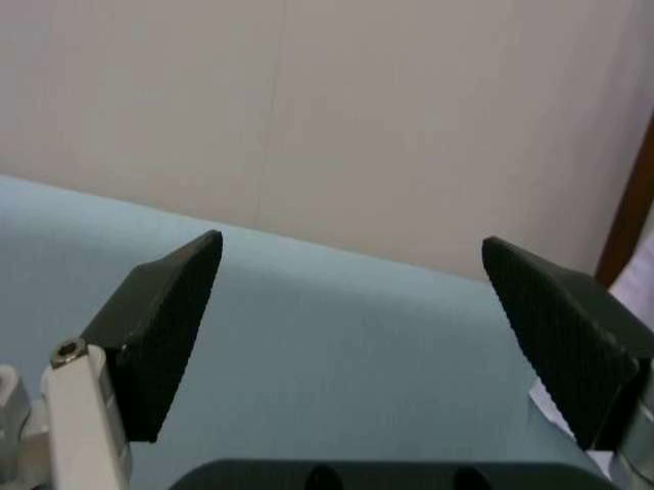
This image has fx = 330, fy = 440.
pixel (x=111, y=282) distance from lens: 518 mm
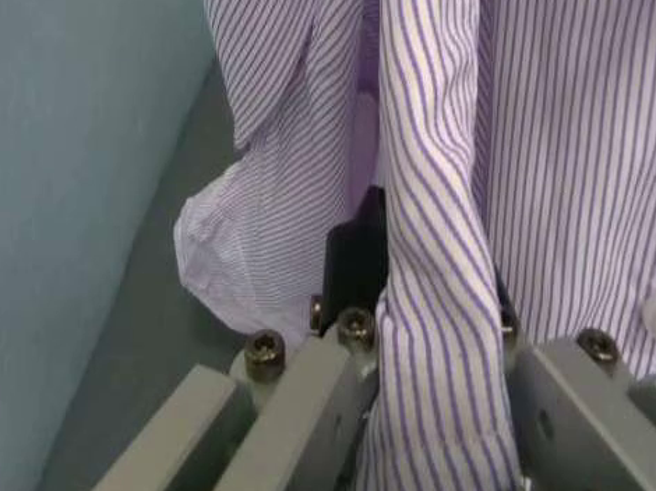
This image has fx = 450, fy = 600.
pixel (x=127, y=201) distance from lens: 620 mm
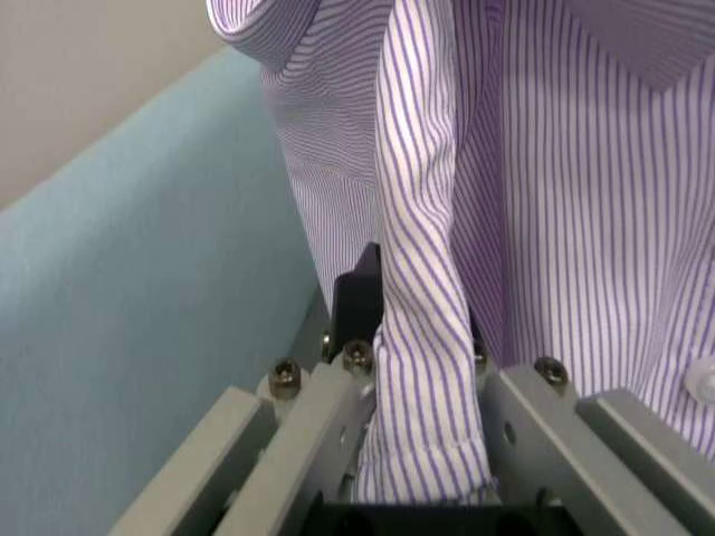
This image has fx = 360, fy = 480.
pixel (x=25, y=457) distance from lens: 322 mm
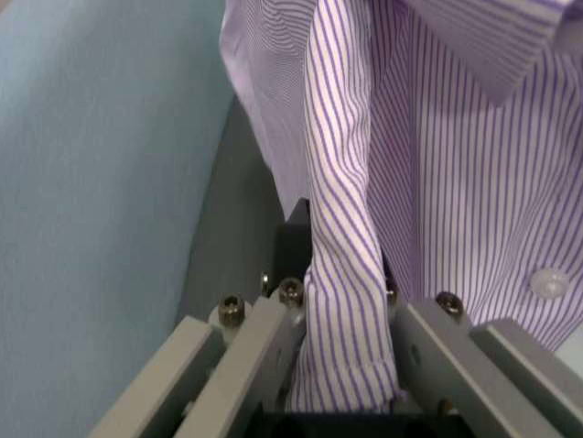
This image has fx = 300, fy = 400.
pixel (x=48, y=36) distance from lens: 393 mm
